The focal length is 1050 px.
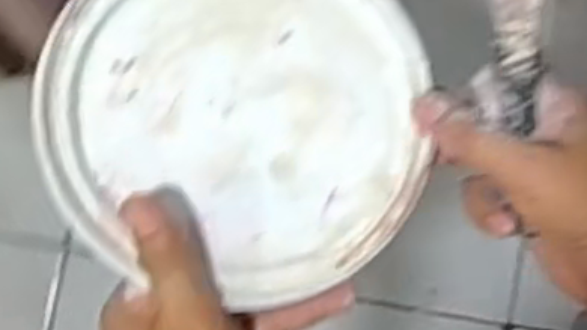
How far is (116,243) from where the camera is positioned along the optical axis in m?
0.467

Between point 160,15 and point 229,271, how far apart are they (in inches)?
4.95

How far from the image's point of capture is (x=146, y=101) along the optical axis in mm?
492

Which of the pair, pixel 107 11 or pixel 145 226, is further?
pixel 107 11

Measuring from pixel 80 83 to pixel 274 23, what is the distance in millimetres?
95

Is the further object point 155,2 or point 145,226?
point 155,2

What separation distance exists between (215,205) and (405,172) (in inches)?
3.52

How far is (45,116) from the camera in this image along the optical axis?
47.9 centimetres

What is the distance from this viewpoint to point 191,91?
49.5 cm

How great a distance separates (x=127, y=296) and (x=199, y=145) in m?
0.076

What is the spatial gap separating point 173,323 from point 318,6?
0.546ft

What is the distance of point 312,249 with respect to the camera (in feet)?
1.589

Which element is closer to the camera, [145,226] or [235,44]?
[145,226]

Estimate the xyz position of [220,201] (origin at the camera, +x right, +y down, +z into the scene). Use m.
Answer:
(-0.033, 0.017, 0.484)

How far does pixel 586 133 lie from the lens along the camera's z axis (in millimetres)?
469

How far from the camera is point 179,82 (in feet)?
1.626

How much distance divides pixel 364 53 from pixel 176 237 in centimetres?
13.3

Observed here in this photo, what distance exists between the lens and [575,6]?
1.423 metres

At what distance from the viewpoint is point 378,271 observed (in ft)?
4.609

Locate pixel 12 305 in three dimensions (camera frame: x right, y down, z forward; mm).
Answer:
(-375, 187, 1439)

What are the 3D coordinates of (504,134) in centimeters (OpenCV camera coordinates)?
(9.5, -1.4, 46.8)
